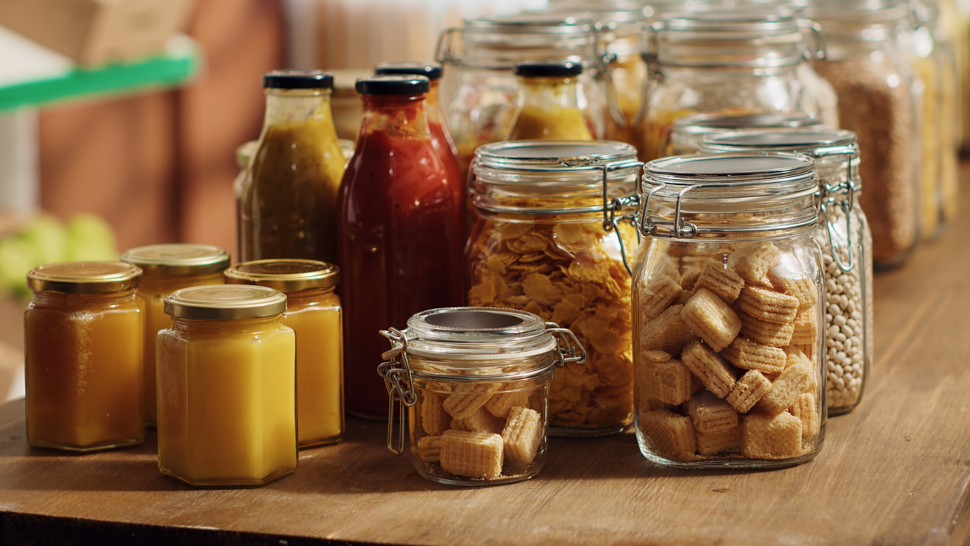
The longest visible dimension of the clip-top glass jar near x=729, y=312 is 0.163 metres.
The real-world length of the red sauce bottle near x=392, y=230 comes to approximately 0.200 metres.
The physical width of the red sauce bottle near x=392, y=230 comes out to 0.067 metres.
